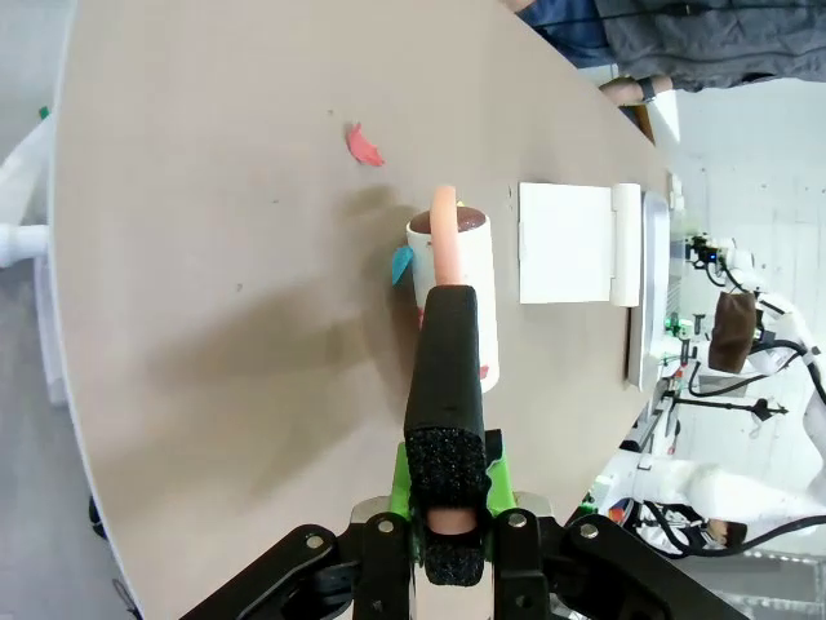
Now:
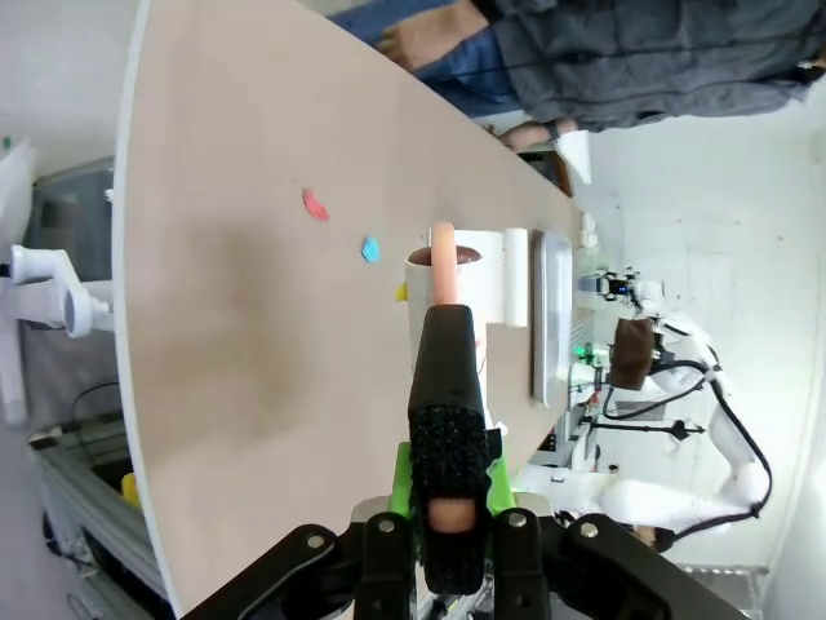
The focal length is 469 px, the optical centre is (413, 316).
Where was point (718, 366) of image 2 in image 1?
[816, 348]
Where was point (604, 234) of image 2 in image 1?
[689, 197]
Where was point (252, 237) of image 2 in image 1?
[266, 189]
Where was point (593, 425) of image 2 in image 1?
[675, 400]
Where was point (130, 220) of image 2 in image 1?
[69, 175]
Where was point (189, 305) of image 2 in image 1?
[166, 293]
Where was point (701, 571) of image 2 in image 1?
[771, 557]
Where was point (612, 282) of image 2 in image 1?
[702, 249]
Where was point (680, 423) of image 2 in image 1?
[763, 401]
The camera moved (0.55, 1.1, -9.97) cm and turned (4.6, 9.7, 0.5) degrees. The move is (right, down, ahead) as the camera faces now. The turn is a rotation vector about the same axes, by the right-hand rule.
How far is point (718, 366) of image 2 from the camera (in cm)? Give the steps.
In image 1: (816, 348)
Lens distortion: too large to triangulate
Depth ≈ 107.9 cm
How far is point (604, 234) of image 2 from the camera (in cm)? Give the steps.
In image 1: (689, 197)
Lens distortion: too large to triangulate
Depth ≈ 360.5 cm
